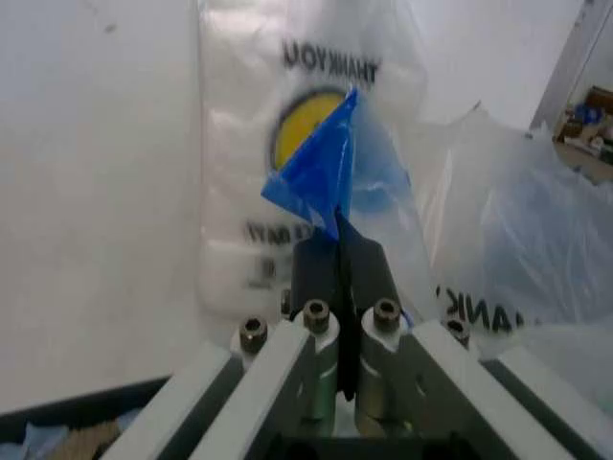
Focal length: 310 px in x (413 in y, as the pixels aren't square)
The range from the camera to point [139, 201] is 0.388 m.
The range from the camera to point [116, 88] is 0.331 m.
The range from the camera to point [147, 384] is 0.507 m.
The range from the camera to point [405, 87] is 0.446 m.
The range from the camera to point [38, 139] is 0.322 m.
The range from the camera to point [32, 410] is 0.443 m.
